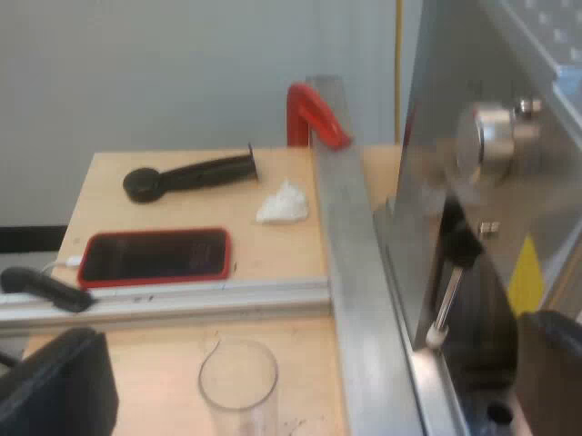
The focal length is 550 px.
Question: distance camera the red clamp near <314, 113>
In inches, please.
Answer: 25.3 inches

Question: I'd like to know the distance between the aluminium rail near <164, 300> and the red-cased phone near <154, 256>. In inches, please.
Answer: 2.7 inches

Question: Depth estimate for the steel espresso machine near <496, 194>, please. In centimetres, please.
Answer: 26.5 centimetres

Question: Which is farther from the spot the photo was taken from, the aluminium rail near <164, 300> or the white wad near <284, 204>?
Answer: the white wad

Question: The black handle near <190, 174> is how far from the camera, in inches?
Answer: 24.9 inches

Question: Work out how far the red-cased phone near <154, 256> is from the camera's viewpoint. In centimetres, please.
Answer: 55.4 centimetres

